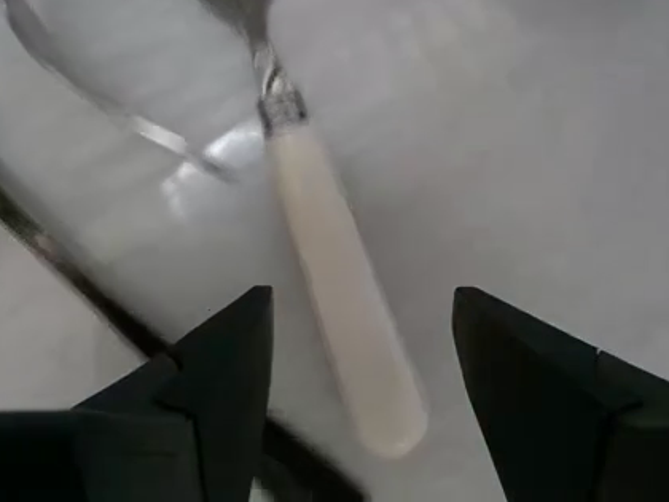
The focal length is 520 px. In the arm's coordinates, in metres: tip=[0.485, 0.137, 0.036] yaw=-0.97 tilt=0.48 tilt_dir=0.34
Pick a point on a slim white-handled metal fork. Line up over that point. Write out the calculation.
Slim white-handled metal fork: pixel (320, 254)
Going straight down, the gripper lands at: (341, 303)
Offset right in the picture ≈ -0.005 m
Offset up in the picture ≈ 0.012 m
Picture right, in the arm's axes = (cos(yaw), sin(yaw)) = (cos(-0.97), sin(-0.97)) = (0.565, -0.825)
Picture up, in the arm's axes = (-sin(yaw), cos(yaw)) = (0.825, 0.565)
Move = offset right × picture right + offset up × picture up = -0.005 × (0.565, -0.825) + 0.012 × (0.825, 0.565) = (0.007, 0.011) m
New position = tip + move = (0.485, 0.137) + (0.007, 0.011) = (0.492, 0.148) m
Length of the move = √(0.007² + 0.011²) = 0.013 m
Already lined up (within 0.02 m)? 0.013 < 0.02, so yes
